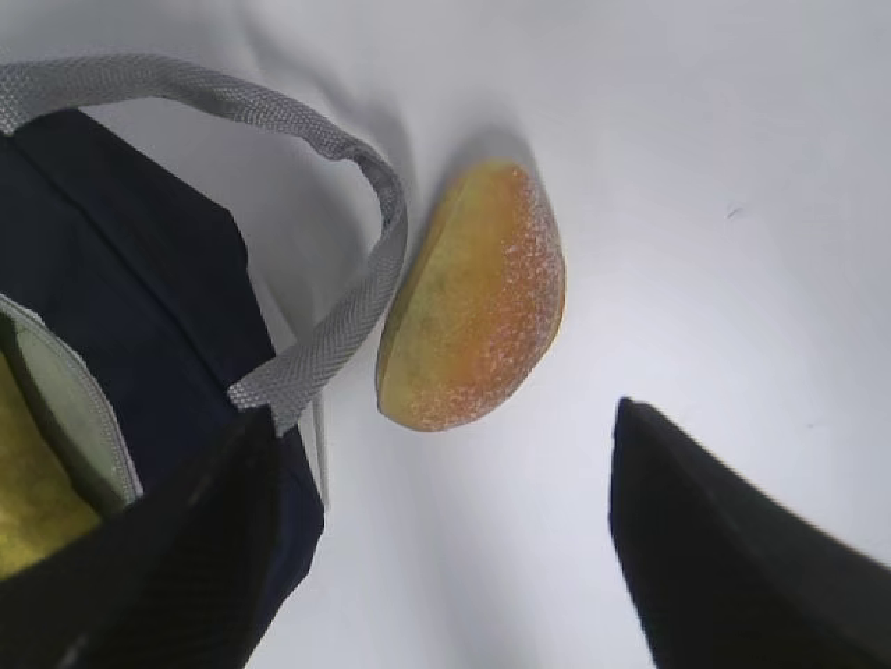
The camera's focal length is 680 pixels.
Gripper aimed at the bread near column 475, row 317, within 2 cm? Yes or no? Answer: No
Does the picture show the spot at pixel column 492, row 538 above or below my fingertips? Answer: Below
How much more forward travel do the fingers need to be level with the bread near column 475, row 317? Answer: 12.6 cm
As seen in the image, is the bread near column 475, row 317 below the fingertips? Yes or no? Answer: No
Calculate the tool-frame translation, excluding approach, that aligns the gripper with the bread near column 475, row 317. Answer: Right by 1.5 cm / down by 3.3 cm
